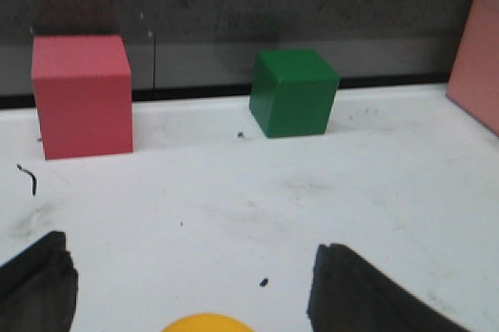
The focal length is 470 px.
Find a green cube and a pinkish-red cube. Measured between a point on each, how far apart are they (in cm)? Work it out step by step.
Green cube: at (294, 85), depth ≈ 33.4 cm
Pinkish-red cube: at (81, 72), depth ≈ 28.7 cm
Offset across the image ≈ 14.0 cm
Depth offset = 33.4 − 28.7 = 4.7 cm
Total distance = √(offset across the image² + depth offset²) = √(14.0² + 4.7²) = 14.8 cm
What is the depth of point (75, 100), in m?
0.294
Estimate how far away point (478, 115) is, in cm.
39.8
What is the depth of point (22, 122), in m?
0.350
